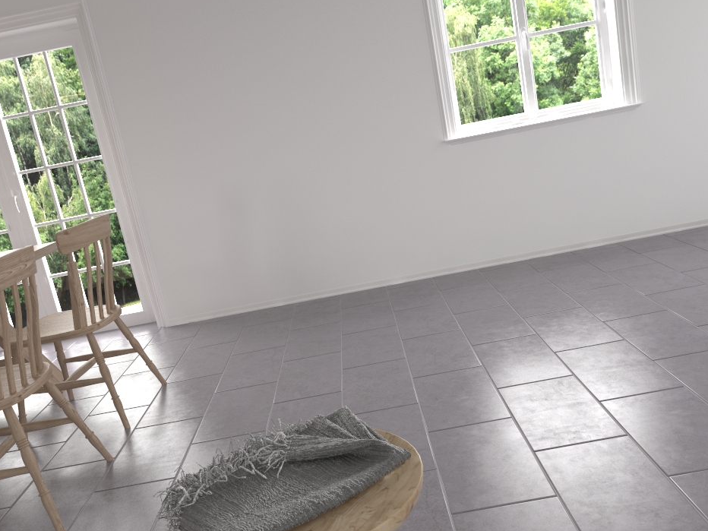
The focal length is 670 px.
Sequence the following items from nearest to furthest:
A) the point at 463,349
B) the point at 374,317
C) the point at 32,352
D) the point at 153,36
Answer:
the point at 32,352 → the point at 463,349 → the point at 374,317 → the point at 153,36

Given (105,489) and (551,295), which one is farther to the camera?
(551,295)

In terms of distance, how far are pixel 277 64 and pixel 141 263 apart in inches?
61.3

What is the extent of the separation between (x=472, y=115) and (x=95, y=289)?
2.82 m

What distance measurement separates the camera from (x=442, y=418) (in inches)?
96.9

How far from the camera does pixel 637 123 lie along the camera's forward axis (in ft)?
14.0

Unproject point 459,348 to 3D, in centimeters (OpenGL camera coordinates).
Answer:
(48, -38, -311)

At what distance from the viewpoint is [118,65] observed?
13.5ft

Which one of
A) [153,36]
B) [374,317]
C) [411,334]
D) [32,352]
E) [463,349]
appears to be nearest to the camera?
[32,352]

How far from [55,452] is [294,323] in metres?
1.55

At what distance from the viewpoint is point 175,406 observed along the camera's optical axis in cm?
306

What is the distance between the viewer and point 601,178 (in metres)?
4.33

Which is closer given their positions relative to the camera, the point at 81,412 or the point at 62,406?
the point at 62,406

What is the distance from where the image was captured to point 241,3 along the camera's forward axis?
405cm

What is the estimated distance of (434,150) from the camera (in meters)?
4.27

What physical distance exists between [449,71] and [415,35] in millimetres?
359

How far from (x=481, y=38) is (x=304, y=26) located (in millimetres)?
1140

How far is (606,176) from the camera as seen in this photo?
4.33 metres

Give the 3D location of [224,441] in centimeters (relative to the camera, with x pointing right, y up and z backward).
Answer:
(-50, -68, -261)

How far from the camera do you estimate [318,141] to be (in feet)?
13.9

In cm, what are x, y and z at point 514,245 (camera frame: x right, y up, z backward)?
(105, 13, -441)

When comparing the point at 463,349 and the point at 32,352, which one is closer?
the point at 32,352

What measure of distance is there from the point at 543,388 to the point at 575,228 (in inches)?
83.1
